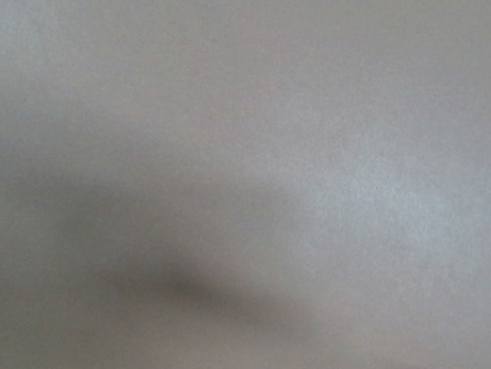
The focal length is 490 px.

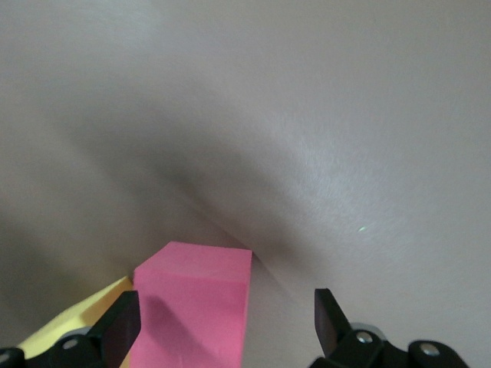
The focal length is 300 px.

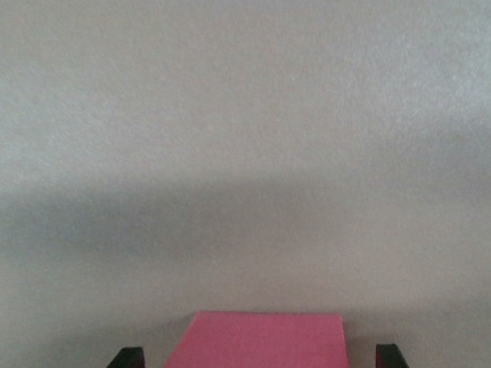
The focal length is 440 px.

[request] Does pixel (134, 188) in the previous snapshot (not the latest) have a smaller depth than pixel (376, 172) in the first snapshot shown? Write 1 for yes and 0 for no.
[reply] 1
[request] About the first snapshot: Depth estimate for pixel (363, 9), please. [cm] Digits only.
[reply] 28.6
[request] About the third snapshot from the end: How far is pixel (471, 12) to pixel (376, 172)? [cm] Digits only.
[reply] 10.8
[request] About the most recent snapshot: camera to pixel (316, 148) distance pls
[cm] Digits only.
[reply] 17.1
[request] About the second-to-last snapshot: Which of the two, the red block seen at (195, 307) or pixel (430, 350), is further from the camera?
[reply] red block seen at (195, 307)
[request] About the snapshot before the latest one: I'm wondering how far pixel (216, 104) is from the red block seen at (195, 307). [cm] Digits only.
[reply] 12.7
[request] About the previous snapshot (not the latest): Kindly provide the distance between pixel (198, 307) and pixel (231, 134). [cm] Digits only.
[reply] 11.1
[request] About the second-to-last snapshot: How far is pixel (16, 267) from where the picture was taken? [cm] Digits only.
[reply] 21.6
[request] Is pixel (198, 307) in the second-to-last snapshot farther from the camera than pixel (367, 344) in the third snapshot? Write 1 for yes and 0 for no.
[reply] 0
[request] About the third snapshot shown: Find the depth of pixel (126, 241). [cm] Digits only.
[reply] 18.5
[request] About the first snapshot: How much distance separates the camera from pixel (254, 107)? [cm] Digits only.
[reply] 28.8
